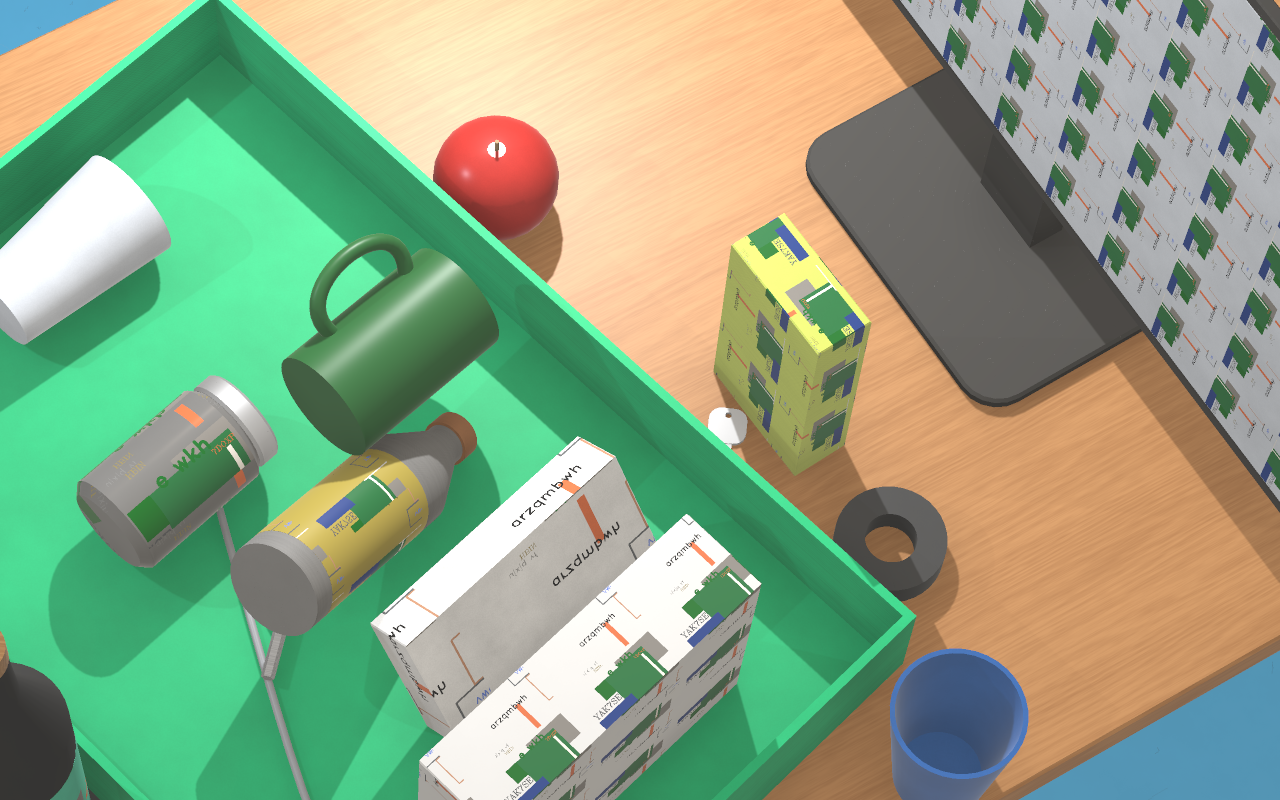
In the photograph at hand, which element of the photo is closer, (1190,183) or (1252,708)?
(1190,183)

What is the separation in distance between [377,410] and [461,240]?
168mm

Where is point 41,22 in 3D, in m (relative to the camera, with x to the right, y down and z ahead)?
(-0.548, -0.346, 3.536)

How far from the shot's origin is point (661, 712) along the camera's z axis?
7.231ft

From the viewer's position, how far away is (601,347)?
7.640 feet

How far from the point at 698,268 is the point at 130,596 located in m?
0.41

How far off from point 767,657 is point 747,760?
0.07 metres

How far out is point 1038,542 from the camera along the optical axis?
236.4 centimetres

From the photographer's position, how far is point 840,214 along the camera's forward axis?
8.027ft

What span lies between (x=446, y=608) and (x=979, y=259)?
44.3 centimetres

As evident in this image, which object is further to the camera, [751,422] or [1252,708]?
[1252,708]

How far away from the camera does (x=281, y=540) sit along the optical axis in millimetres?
2212

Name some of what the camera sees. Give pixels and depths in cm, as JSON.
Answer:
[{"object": "key", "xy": [728, 426], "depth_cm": 238.6}, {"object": "cup", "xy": [77, 248], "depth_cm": 234.5}]

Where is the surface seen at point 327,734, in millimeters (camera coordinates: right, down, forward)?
(-185, 198, 2286)

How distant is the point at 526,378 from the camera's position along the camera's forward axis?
7.852 feet

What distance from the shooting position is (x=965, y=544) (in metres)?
2.36

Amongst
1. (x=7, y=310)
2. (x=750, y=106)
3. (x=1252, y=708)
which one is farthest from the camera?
(x=1252, y=708)

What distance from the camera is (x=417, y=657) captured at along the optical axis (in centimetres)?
221.8
